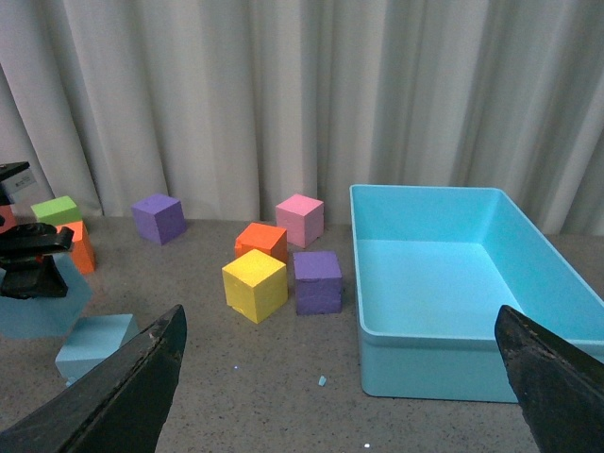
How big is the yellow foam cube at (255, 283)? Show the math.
True size ~ 8.2 cm
Edges: (240, 258), (273, 312)
Apparent size = sqrt((273 - 240)**2 + (312 - 258)**2) = 63 px
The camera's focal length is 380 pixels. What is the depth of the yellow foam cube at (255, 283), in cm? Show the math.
Depth = focal length * true size / apparent size = 380 * 8.2 / 63 = 49.5 cm
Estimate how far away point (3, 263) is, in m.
0.316
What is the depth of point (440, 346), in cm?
32.8
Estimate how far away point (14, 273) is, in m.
0.317
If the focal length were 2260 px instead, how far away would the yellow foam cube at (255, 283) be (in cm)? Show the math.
Depth = focal length * true size / apparent size = 2260 * 8.2 / 63 = 294.2 cm
